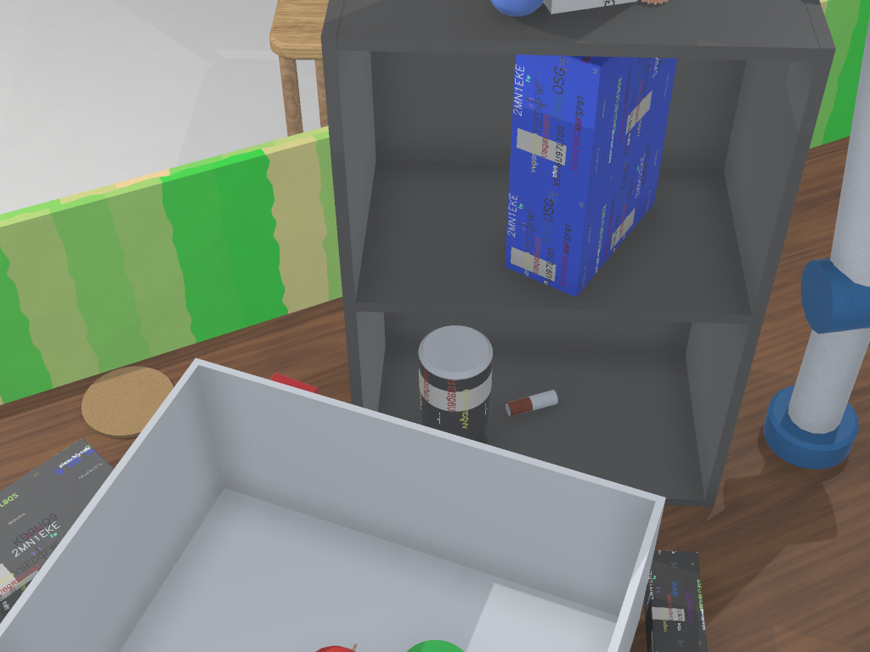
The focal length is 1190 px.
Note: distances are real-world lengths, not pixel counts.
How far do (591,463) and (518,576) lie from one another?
14.8cm

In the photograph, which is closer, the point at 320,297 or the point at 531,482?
the point at 531,482

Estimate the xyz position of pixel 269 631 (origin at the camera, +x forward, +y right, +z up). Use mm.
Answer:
(999, -139, -257)

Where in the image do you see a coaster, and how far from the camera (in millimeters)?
[124,401], 1181 millimeters

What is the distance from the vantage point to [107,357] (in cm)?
133.5

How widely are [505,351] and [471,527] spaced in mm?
266

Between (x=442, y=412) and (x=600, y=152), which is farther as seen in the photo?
(x=442, y=412)

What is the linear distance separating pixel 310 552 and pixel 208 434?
13.8cm

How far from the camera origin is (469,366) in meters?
1.036

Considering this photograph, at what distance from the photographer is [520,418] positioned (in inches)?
45.42

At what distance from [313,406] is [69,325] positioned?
0.438m

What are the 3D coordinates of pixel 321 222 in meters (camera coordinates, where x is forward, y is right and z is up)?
(1.340, -0.128, 0.117)

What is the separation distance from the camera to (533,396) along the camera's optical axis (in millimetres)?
1155

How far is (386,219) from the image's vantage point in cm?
100.1

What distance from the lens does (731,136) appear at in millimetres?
1015

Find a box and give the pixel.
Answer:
(582, 160)

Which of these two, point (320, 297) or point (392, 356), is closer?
point (392, 356)

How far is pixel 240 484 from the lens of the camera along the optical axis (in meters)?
1.090

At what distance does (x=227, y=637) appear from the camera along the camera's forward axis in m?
0.994
